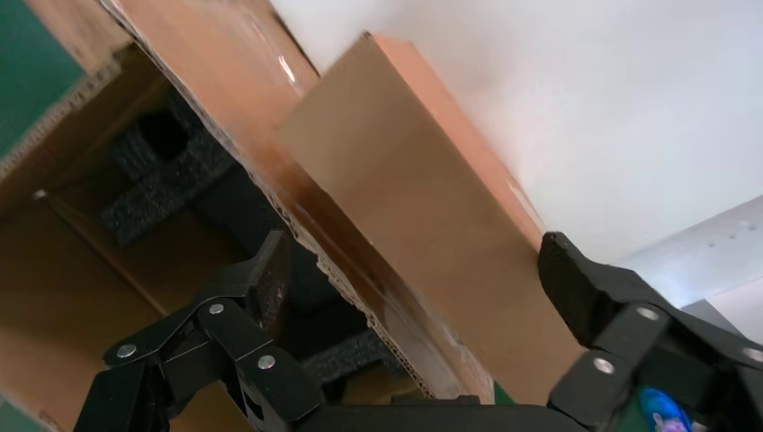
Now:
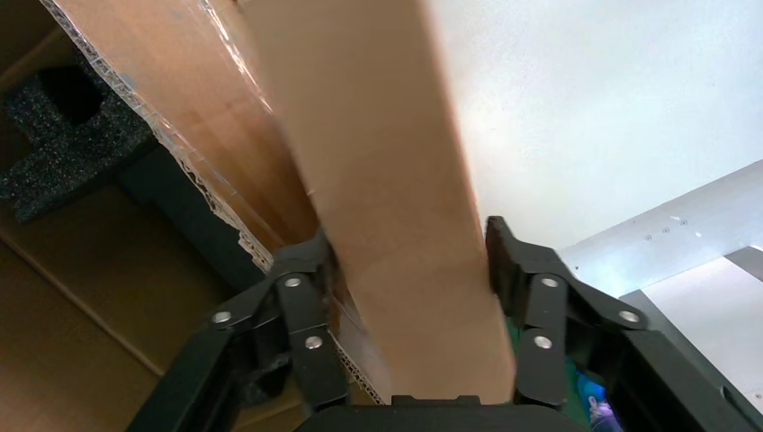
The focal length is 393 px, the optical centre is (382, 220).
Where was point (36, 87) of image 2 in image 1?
[136, 133]
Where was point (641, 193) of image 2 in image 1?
[695, 200]
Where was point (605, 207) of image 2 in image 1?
[657, 215]
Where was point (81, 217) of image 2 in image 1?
[165, 240]
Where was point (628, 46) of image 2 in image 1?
[672, 57]
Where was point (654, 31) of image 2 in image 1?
[700, 41]
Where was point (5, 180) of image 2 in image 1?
[111, 211]
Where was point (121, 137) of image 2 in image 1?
[203, 170]
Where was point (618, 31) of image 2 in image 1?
[661, 44]
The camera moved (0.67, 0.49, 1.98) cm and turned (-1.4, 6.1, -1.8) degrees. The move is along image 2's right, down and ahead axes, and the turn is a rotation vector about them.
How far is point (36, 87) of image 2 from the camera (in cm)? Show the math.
Match in image 1: (136, 133)
Lens distortion: small
Without the rotation = (136, 133) rotated by (1.4, -6.1, 1.8) degrees = (75, 107)
Shift in x = 75 − 36 = 39 px
Pixels from centre = 75 − 382 = -307 px
Depth = (focal length × move right − pixels from centre × move ahead) / shift = (393 × 0.67 − (-307) × 1.98) / 39 = (263.31 − (-607.86)) / 39 = 871.17 / 39 = 22.3 cm
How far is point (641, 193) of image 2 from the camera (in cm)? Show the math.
Match in image 1: (695, 200)
Lens distortion: small
Without the rotation = (695, 200) rotated by (1.4, -6.1, 1.8) degrees = (633, 201)
Shift in x = 633 − 641 = -8 px, too small to triangulate
Depth by eye ≈ 29.6 cm
